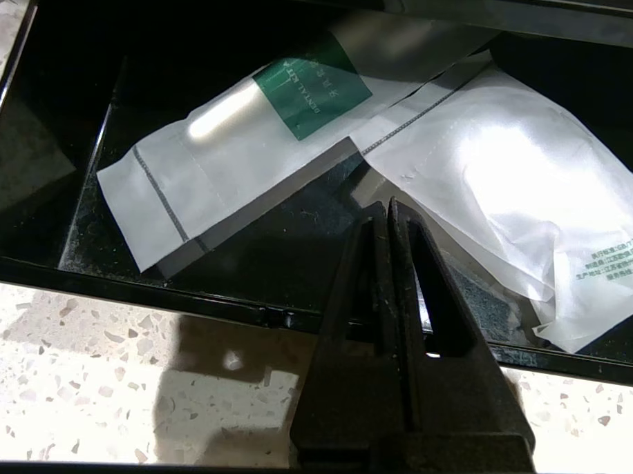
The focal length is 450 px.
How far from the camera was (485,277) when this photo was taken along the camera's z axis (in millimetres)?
132

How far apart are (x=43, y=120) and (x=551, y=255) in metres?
0.144

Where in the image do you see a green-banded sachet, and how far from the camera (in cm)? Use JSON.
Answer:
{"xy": [312, 90], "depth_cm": 14.0}

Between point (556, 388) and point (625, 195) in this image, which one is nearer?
point (625, 195)

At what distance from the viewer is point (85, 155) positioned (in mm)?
148

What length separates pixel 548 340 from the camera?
0.377ft

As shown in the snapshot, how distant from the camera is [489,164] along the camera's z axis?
0.120 m

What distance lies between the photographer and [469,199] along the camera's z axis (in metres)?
0.118

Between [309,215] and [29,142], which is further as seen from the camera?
[309,215]

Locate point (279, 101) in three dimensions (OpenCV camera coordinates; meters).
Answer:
(-0.011, -0.042, 0.140)

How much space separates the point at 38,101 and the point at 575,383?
179 mm

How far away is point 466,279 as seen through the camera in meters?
0.136

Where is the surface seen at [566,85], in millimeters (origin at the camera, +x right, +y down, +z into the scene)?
(85, -52, 146)

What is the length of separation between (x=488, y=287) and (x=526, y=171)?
3.7 cm

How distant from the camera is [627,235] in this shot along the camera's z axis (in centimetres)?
10.9

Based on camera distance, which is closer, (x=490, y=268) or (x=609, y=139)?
(x=490, y=268)

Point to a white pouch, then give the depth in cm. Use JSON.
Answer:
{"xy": [528, 187], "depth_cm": 11.8}

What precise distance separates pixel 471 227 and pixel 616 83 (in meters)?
0.081

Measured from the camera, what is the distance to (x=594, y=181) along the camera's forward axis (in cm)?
11.5
